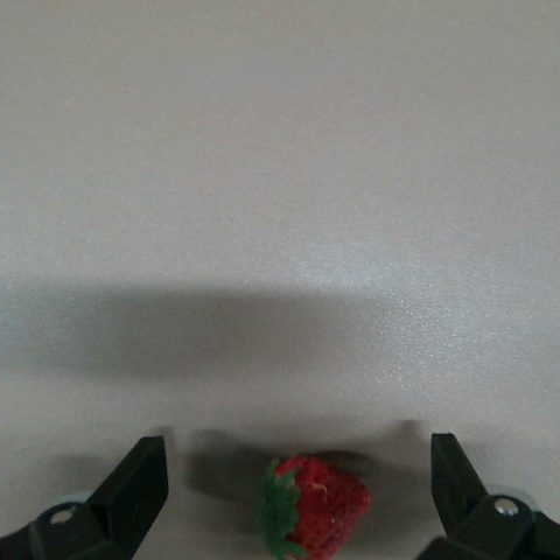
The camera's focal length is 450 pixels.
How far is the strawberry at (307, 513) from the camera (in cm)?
13.5
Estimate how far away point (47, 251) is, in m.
0.16
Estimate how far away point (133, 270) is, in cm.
16.1
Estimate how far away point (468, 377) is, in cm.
16.4
